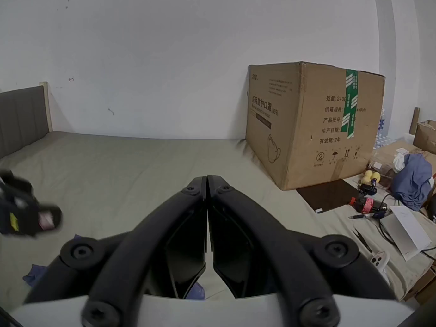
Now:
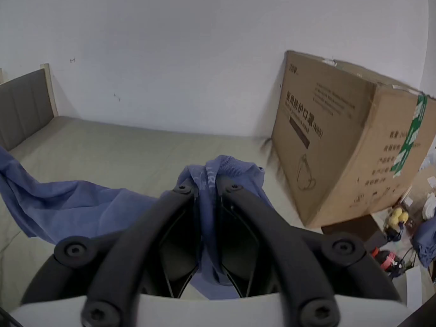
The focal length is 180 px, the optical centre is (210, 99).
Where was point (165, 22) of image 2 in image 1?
[153, 47]
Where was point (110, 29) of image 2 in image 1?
[107, 53]
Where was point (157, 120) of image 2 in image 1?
[146, 130]
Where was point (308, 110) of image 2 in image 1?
[267, 101]
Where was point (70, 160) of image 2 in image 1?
[71, 160]
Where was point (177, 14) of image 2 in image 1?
[162, 41]
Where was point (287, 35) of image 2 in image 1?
[248, 53]
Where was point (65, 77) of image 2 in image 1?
[63, 94]
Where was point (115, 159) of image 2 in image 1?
[113, 158]
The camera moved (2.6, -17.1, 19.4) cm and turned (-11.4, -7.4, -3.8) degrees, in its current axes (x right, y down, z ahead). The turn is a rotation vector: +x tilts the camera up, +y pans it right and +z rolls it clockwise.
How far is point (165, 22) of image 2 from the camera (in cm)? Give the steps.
Match in image 1: (153, 47)
Lens distortion: too large to triangulate
Depth ≈ 81.9 cm
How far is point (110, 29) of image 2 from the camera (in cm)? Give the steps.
Match in image 1: (107, 53)
Lens distortion: too large to triangulate
Depth ≈ 83.2 cm
